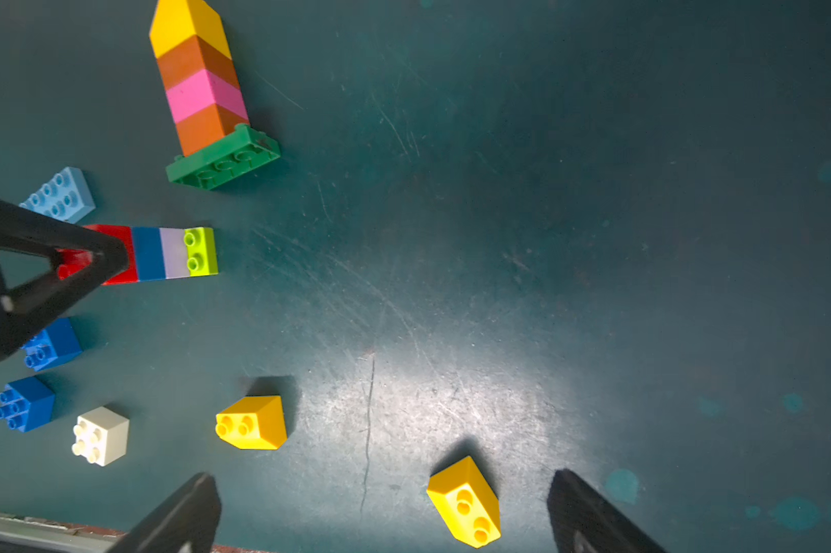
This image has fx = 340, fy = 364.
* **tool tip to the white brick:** 29 cm
